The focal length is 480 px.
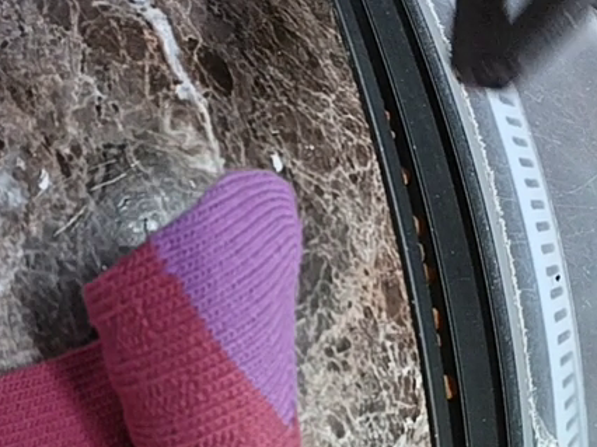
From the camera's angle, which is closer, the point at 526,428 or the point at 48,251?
the point at 48,251

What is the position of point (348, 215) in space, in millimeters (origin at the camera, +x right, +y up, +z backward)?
(15, 3, -146)

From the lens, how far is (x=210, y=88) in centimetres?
12.9

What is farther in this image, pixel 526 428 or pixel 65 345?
pixel 526 428

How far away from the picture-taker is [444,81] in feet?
0.659

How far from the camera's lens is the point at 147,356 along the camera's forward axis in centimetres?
7.0

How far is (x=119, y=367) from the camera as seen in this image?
0.072m

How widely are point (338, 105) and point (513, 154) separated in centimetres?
11.0

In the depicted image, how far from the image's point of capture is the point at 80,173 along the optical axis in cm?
10.1

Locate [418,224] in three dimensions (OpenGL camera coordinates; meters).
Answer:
(0.043, 0.000, -0.171)

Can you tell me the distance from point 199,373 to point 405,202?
0.110 meters

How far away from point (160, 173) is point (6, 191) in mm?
37

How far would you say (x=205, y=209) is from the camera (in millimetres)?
76

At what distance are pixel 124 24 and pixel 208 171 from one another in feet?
0.157

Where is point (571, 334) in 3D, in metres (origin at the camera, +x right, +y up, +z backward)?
(0.141, -0.053, -0.216)

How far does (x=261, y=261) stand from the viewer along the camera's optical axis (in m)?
0.081

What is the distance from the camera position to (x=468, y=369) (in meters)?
0.163

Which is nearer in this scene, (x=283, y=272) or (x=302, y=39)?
(x=283, y=272)

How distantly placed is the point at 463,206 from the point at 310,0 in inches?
3.84

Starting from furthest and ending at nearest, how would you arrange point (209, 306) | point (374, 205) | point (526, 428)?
point (526, 428) > point (374, 205) > point (209, 306)

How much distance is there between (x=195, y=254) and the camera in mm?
73

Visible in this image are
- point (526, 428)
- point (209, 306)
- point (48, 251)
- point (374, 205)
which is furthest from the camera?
point (526, 428)
